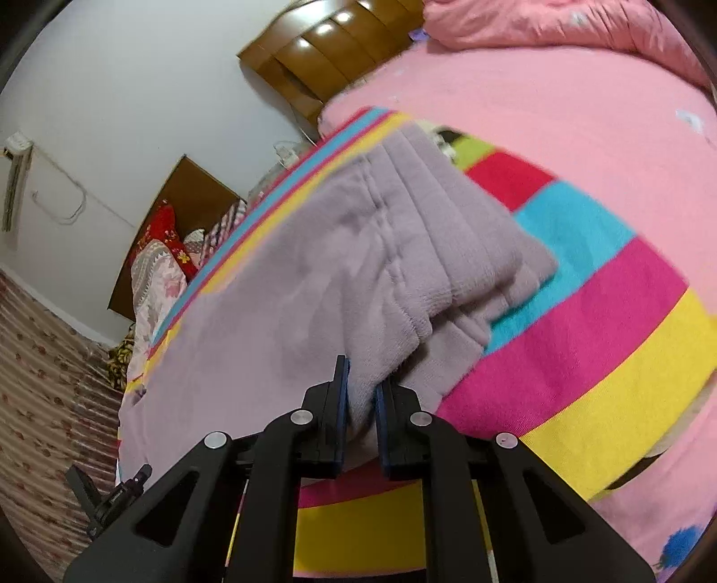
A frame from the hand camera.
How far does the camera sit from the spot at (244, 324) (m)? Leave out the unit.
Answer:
0.245
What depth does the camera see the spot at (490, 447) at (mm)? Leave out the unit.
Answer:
65
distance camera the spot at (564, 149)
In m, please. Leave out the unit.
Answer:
0.204
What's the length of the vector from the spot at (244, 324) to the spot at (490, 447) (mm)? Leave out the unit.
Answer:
233
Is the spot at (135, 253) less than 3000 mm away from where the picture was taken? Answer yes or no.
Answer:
yes
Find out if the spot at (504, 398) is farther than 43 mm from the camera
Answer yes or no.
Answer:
yes
